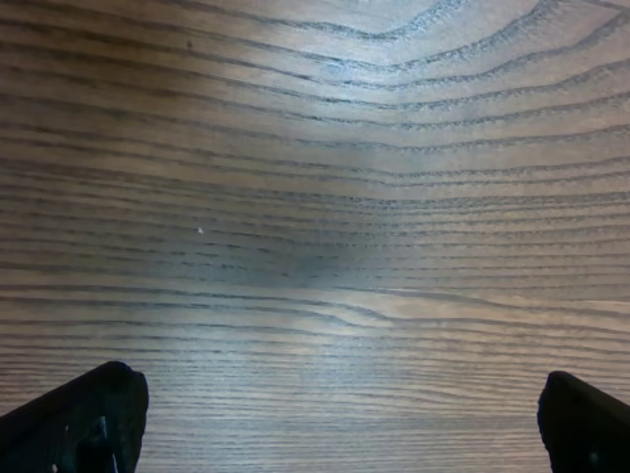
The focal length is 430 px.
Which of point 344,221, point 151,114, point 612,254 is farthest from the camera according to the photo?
point 612,254

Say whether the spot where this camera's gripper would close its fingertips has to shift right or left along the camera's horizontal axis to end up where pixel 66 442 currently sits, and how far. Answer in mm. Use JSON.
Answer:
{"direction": "left", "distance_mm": 47}

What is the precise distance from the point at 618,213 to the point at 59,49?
22.2cm

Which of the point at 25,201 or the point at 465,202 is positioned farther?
the point at 465,202

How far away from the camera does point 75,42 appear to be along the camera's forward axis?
132 millimetres

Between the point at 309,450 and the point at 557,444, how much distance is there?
15.1 centimetres

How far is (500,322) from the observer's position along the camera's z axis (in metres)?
0.20

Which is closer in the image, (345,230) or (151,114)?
(151,114)

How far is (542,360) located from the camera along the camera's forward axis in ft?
0.69

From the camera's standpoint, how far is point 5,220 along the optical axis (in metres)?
0.15

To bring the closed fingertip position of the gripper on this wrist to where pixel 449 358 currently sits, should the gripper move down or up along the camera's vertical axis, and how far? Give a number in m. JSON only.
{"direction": "down", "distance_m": 0.024}

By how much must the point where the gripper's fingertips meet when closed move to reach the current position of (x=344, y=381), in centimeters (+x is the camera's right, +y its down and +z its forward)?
(1.0, 3.3, 10.3)

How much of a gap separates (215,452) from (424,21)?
204mm

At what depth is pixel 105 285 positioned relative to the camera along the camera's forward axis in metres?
0.16

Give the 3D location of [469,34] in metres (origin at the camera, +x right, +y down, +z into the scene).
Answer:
(0.053, -0.070, 0.144)

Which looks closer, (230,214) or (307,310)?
(230,214)

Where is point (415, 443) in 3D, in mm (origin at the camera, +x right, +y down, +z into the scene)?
(53, 109, 221)

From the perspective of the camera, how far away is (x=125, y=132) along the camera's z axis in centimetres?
14.4

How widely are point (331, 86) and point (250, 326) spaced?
0.329ft

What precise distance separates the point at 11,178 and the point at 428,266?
0.510 ft

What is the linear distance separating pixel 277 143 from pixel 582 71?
0.384 feet

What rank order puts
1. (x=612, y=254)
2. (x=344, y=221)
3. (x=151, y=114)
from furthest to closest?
1. (x=612, y=254)
2. (x=344, y=221)
3. (x=151, y=114)

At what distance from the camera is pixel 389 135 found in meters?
0.15

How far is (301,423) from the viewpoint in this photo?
0.671 ft

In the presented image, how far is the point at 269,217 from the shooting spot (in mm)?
161

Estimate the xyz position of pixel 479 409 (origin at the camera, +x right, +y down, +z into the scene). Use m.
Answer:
(0.086, 0.090, 0.217)

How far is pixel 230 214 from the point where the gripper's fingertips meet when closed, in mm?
84
